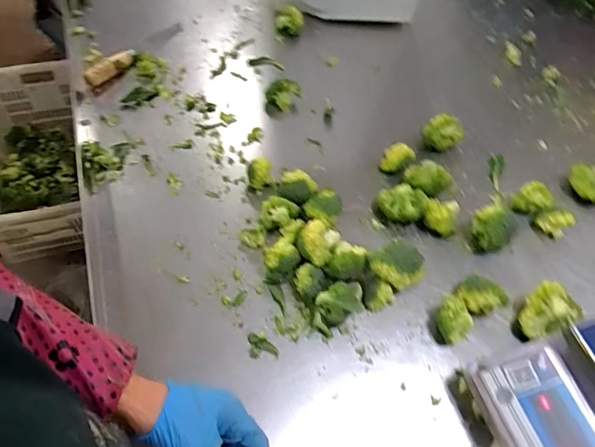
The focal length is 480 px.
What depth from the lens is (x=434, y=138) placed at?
714mm

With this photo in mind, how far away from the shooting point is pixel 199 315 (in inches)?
22.15

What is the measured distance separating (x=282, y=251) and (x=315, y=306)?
76 millimetres

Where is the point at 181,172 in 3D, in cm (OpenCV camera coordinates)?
(-16.2, -7.1, 65.5)

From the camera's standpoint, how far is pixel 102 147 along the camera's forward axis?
65.5 cm

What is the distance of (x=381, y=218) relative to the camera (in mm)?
667

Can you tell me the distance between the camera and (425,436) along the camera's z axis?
53.0cm

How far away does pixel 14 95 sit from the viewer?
4.608 ft

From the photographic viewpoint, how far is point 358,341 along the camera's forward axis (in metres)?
0.570

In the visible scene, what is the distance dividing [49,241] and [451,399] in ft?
3.803

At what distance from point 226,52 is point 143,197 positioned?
0.303m

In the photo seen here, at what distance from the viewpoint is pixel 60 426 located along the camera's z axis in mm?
261

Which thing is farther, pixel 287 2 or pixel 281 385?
pixel 287 2

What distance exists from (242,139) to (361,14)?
333 millimetres

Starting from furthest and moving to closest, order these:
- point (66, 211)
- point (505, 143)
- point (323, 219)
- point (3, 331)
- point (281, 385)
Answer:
point (66, 211) > point (505, 143) > point (323, 219) > point (281, 385) > point (3, 331)

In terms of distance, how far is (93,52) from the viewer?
75.1cm

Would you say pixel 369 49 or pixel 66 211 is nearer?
pixel 369 49

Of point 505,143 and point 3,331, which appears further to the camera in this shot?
point 505,143

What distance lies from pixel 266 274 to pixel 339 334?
11.2 centimetres

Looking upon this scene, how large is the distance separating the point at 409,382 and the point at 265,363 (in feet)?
0.546

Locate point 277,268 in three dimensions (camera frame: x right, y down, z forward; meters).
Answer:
(-0.025, 0.055, 0.583)

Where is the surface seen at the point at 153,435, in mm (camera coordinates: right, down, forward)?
(-111, 162, 359)

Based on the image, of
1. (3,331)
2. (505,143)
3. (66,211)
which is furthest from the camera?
(66,211)
